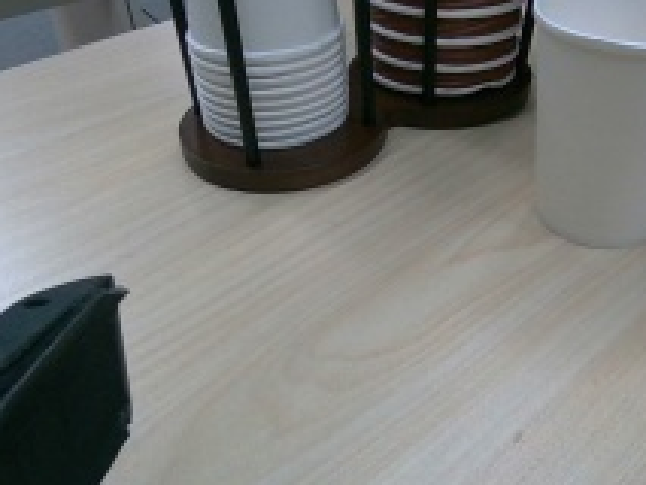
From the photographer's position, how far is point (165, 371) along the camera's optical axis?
22.8cm

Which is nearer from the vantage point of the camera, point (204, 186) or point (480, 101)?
point (204, 186)

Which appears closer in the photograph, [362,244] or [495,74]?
[362,244]

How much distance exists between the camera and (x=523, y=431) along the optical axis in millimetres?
197

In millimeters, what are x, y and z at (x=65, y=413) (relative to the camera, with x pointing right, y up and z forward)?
(-29, -19, 77)

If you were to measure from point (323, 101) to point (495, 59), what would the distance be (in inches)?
3.89

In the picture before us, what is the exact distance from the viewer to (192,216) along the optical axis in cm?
30.1

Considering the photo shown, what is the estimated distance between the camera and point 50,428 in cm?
7.3

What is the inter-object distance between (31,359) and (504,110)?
0.318 meters

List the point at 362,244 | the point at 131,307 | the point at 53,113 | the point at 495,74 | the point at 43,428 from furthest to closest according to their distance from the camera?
the point at 53,113
the point at 495,74
the point at 362,244
the point at 131,307
the point at 43,428

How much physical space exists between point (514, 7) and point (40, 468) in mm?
318

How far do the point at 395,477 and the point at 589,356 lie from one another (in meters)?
0.082

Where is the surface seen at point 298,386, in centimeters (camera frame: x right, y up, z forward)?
(-0.7, -4.8, 21.9)

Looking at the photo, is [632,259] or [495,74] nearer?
[632,259]

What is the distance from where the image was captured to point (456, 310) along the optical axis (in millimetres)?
240

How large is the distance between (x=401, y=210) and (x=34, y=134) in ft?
0.692

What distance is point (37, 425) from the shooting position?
0.071 meters

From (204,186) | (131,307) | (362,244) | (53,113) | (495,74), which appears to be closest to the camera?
(131,307)

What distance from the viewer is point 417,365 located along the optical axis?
0.222m

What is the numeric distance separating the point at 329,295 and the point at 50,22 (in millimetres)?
2110

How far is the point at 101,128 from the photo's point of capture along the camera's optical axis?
1.225ft

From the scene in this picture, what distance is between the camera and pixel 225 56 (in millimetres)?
292

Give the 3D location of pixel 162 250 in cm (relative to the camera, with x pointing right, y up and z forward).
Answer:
(-6.6, -0.3, 28.2)
